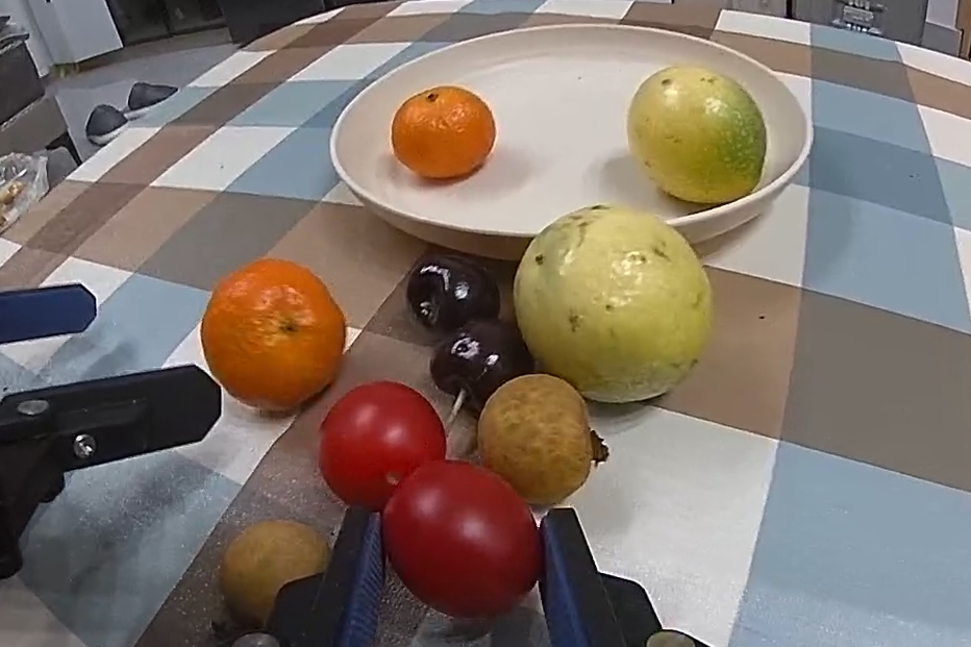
Query: With y growing downward, would a filter keeping objects whose y is smaller than the y of the large pale green fruit at (611, 291) keep the small brownish fruit at (541, 442)?
Result: no
Query: When the wrist drifts left in the image from above the large pale green fruit at (611, 291), is it going toward or away from the small red tomato at (378, 432)?
Result: toward
Query: Which is horizontally closer to the image's left edge, the large pale green fruit at (611, 291) or the small red tomato at (378, 432)?
Result: the small red tomato
